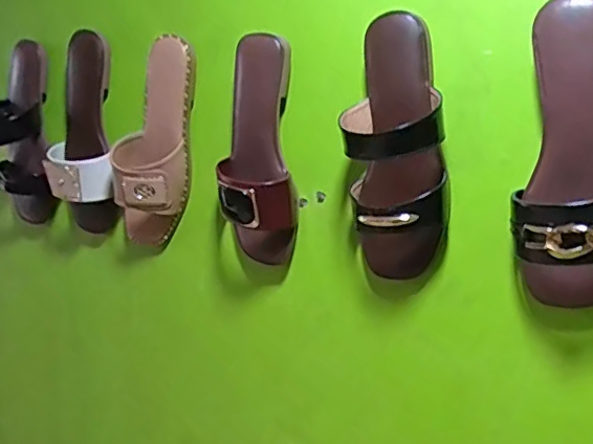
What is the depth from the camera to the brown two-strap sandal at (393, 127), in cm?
52.5
